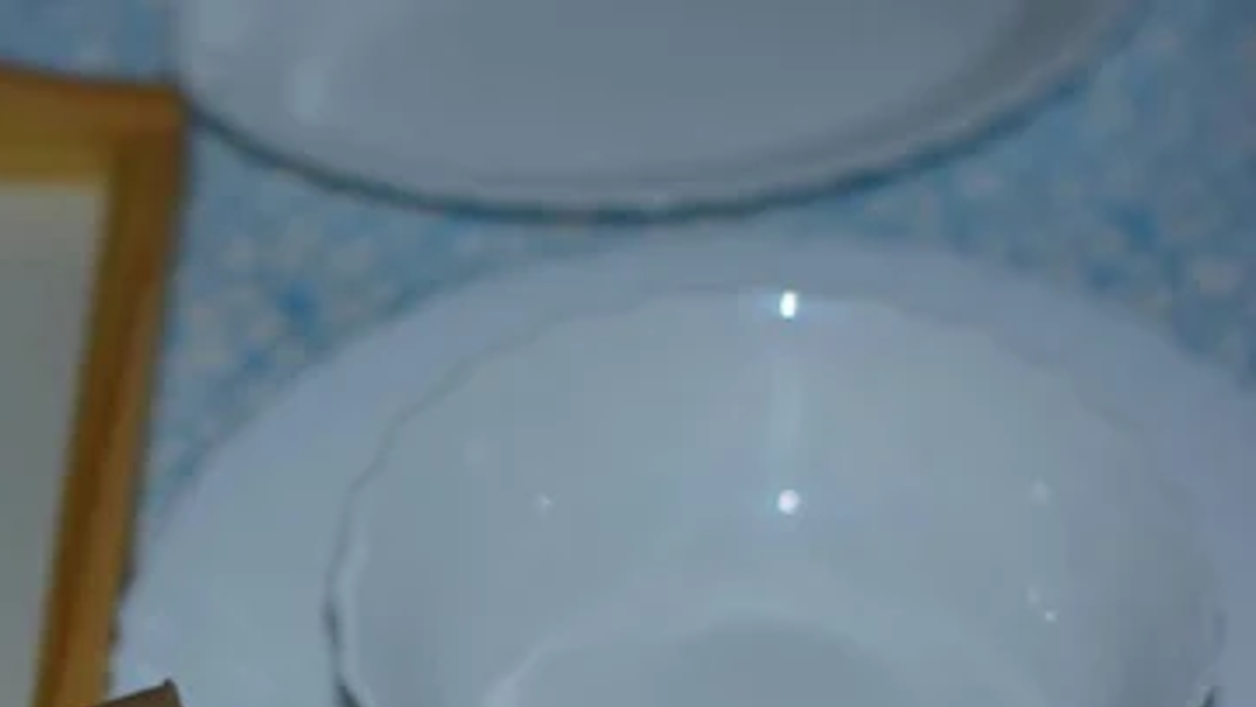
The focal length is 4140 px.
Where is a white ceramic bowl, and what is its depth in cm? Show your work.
Position in the image: (774, 624)
Opposite edges: (334, 589), (1215, 659)
Apparent span = √((1215 − 334)² + (659 − 589)²) = 884 px
Physical span ≈ 17.3 cm
Distance = focal length × physical span ÷ apparent span = 4140 × 17.3 ÷ 884 = 81.0 cm
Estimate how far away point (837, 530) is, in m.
0.833
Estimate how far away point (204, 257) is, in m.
0.907
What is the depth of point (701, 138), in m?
0.912
